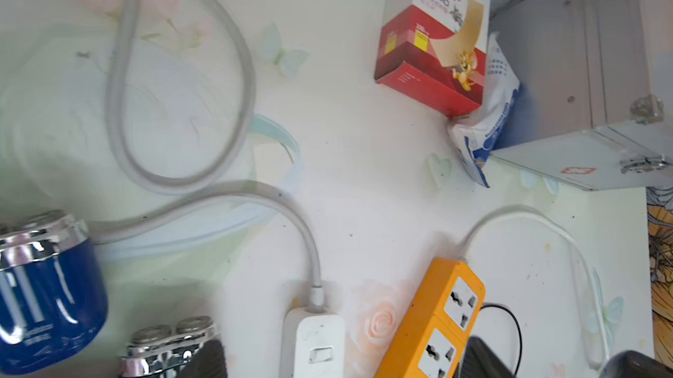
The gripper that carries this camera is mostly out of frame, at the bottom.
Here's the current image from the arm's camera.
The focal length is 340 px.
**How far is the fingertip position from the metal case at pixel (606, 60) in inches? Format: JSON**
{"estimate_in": 13.0}

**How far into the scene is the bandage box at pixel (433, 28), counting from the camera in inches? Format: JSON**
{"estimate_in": 12.6}

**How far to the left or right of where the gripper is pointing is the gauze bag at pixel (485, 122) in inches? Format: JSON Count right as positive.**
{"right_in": 5.4}

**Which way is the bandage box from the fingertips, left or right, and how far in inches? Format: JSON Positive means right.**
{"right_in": 3.2}

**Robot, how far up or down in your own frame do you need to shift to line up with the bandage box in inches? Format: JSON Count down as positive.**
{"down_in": -2.2}

